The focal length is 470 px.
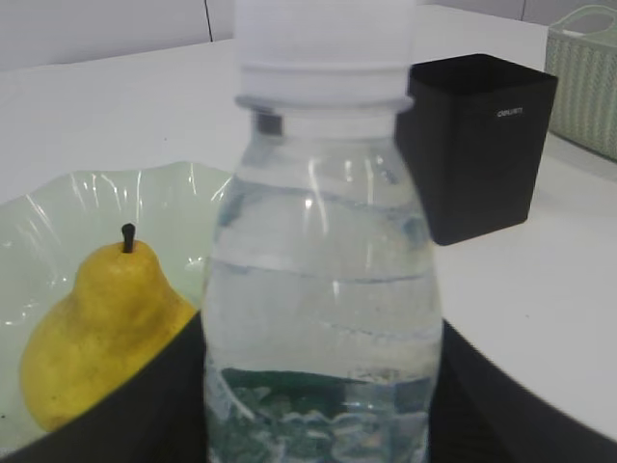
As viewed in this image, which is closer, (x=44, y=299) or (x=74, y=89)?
(x=44, y=299)

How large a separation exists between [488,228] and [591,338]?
9.8cm

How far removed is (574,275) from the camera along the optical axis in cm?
28.6

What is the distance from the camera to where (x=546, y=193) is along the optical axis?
0.37 metres

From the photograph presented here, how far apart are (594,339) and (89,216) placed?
0.30 meters

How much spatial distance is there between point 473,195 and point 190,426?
257mm

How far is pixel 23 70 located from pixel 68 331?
721 millimetres

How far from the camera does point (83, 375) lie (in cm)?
17.5

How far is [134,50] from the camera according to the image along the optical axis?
820 mm

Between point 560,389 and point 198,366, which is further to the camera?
point 560,389

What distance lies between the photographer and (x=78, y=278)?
17.8cm

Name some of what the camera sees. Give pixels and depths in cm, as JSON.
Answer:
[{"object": "yellow pear", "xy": [97, 329], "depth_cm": 17.5}]

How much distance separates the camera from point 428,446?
102 mm

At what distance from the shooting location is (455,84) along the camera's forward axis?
0.30 metres

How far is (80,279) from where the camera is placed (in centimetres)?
17.6

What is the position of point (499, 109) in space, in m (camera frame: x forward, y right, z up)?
(0.275, 0.110, 0.061)

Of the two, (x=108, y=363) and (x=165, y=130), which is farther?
(x=165, y=130)

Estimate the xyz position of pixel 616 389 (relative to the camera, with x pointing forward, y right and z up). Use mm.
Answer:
(219, 141, -79)
